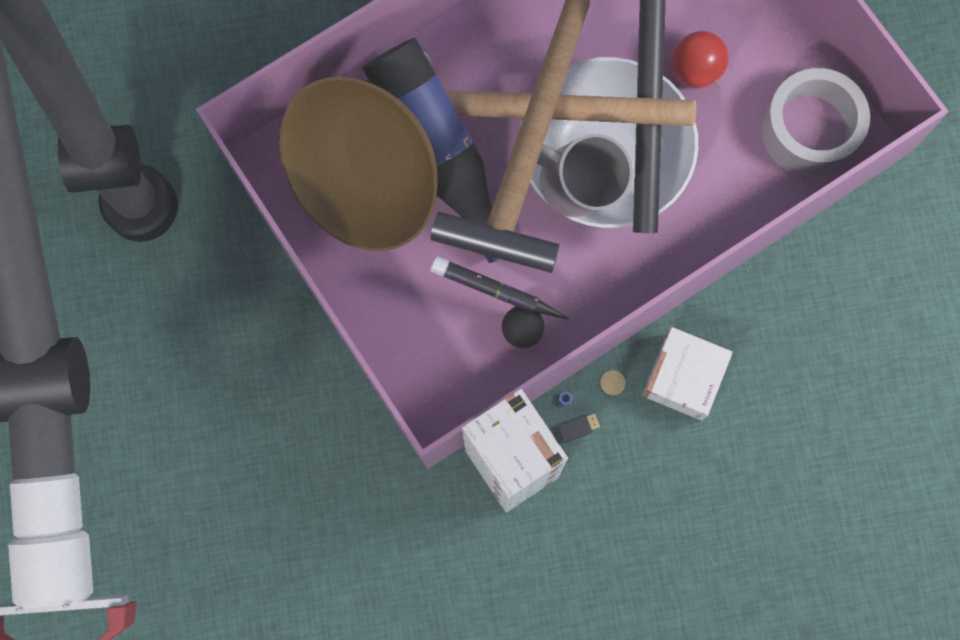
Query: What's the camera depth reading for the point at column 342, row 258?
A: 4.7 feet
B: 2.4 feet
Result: A
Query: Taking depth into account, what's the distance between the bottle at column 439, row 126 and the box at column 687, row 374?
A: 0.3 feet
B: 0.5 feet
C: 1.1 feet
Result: C
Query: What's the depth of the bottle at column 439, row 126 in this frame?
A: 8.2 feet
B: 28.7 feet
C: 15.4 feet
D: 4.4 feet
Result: D
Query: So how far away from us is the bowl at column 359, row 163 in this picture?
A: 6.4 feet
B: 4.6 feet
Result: B
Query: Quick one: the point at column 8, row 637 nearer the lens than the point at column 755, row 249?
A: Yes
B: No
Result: A
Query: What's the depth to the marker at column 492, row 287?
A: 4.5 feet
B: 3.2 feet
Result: A
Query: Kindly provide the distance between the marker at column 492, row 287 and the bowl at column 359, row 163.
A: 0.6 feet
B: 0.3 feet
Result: A
